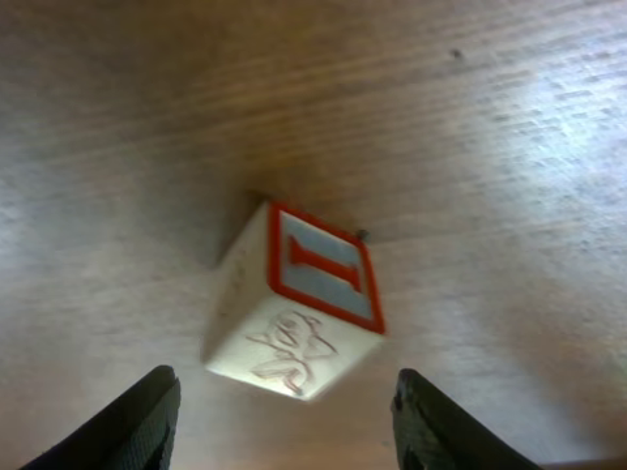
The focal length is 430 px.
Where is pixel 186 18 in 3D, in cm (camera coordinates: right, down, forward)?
(-2.3, -3.9, 7.4)

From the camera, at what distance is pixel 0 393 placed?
15.0 centimetres

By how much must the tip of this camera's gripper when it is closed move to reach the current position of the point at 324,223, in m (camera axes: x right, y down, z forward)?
(0.010, -0.037, 0.010)

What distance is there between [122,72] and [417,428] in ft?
0.288

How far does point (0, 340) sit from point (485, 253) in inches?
5.93

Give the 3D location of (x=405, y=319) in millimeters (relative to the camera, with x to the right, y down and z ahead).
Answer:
(28, 26, 133)

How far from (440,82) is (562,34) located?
0.073 feet

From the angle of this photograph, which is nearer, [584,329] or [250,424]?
[584,329]

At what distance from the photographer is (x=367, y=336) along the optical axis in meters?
0.086

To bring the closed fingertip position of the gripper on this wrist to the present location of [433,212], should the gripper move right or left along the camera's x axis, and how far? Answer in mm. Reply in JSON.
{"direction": "right", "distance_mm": 36}

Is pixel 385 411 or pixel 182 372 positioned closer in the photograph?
pixel 182 372

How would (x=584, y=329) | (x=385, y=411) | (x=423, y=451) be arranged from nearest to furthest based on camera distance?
(x=423, y=451) → (x=584, y=329) → (x=385, y=411)

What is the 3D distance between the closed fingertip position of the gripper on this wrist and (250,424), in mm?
92

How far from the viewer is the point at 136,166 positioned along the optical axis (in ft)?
0.303

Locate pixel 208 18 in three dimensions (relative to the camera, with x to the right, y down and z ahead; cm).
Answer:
(-1.9, -3.9, 7.4)

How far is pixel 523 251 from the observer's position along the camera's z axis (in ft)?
0.383

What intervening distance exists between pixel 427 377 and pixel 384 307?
45 millimetres

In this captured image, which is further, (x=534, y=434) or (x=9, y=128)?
(x=534, y=434)

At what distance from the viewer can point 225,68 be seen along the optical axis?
8.0cm

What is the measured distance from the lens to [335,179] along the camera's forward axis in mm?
98

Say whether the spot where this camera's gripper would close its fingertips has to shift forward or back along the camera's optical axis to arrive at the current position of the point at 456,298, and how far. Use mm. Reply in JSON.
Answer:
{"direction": "forward", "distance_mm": 33}

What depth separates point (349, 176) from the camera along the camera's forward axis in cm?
9.8

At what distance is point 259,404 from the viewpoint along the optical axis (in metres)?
0.162

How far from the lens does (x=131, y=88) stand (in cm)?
8.1

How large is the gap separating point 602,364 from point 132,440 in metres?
0.159

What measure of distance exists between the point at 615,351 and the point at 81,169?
6.85 inches

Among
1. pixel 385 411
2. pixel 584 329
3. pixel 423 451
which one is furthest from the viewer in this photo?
pixel 385 411
